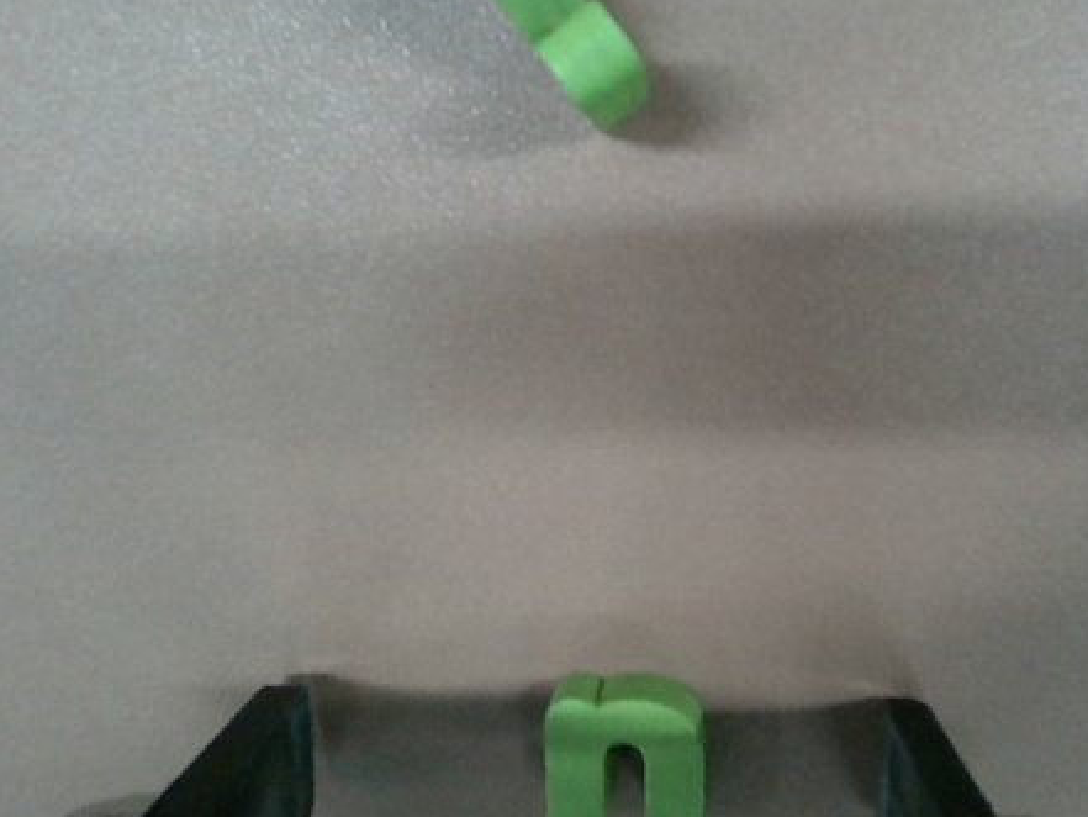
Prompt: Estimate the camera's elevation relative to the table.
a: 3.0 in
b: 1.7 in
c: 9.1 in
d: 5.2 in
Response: d

